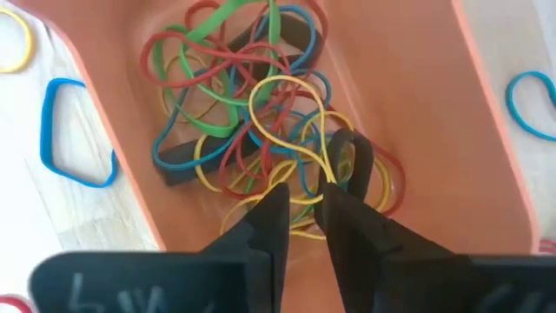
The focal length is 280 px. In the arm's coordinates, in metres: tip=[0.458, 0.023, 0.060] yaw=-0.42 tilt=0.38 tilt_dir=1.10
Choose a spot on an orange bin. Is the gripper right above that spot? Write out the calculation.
Orange bin: at (400, 65)
Spot straight below the gripper: (292, 188)
Offset right in the picture ≈ 0.049 m
Offset up in the picture ≈ 0.062 m
Picture right, in the arm's axes = (cos(yaw), sin(yaw)) = (cos(-0.42), sin(-0.42)) = (0.913, -0.408)
Picture up, in the arm's axes = (-sin(yaw), cos(yaw)) = (0.408, 0.913)
Move = offset right · picture right + offset up · picture up = 0.049 · (0.913, -0.408) + 0.062 · (0.408, 0.913) = (0.070, 0.037) m
New position = tip + move = (0.458, 0.023) + (0.070, 0.037) = (0.528, 0.060) m
Distance to move = √(0.070² + 0.037²) = 0.079 m
Lined up (within 0.02 m)? 0.079 ≥ 0.02, so no
